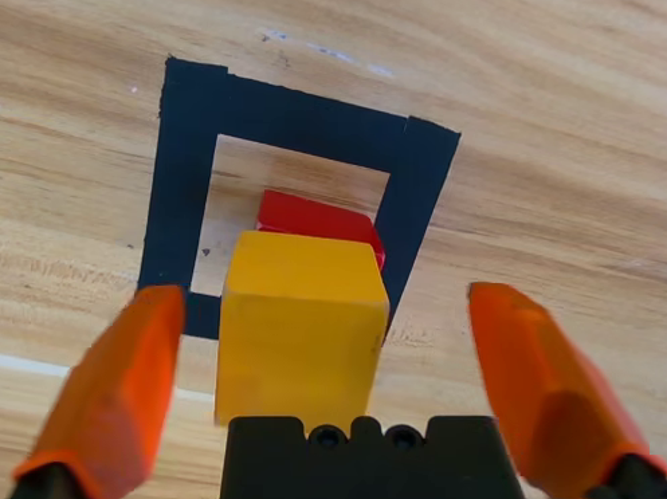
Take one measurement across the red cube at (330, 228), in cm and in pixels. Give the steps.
True size ≈ 4.3 cm
Edge pixels: (260, 205), (381, 245)
Size in the image = √((381 - 260)² + (245 - 205)²) = 127 px
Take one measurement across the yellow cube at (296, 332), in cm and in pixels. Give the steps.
True size ≈ 3.7 cm
Edge pixels: (221, 327), (381, 338)
Size in the image = √((381 - 221)² + (338 - 327)²) = 160 px
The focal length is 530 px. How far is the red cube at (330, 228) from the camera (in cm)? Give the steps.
Distance from the camera = focal length × true size / size in the image = 530 × 4.3 / 127 = 17.9 cm
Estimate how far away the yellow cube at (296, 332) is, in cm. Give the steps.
Distance from the camera = focal length × true size / size in the image = 530 × 3.7 / 160 = 12.3 cm
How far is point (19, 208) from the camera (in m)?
0.19
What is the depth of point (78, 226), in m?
0.19
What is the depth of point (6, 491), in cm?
24.6
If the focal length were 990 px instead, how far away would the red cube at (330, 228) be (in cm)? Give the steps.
Distance from the camera = focal length × true size / size in the image = 990 × 4.3 / 127 = 33.5 cm
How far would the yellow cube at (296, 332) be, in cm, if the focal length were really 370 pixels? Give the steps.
Distance from the camera = focal length × true size / size in the image = 370 × 3.7 / 160 = 8.6 cm
